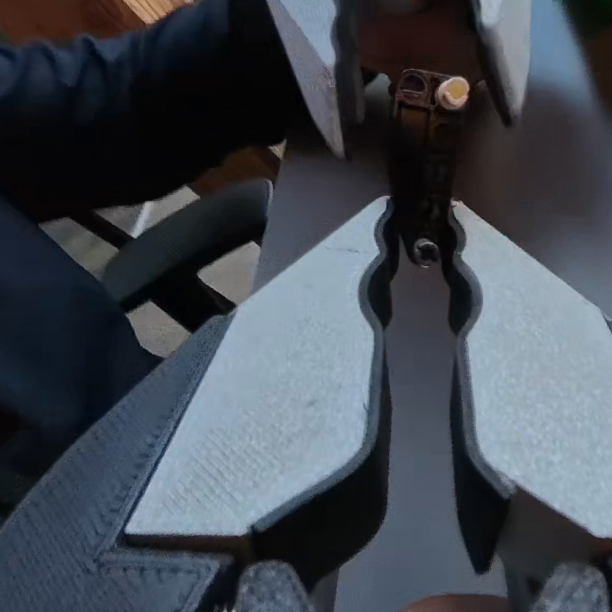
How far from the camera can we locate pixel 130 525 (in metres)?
0.071

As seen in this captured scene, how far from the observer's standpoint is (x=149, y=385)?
0.089 metres

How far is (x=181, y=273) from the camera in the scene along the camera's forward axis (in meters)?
0.576

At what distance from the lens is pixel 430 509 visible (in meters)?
0.180

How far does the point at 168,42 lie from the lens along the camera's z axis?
0.370 m

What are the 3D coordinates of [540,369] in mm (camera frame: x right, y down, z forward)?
(34, 9, 82)

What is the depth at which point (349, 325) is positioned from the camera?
0.095 metres

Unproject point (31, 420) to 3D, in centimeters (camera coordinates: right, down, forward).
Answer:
(-13.5, 5.6, 34.3)

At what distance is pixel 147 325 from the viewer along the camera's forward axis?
1115mm

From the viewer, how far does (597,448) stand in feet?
0.228

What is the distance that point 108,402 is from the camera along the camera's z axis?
1.268ft

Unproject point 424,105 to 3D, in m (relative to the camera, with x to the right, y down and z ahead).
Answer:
(0.024, -0.040, 0.113)
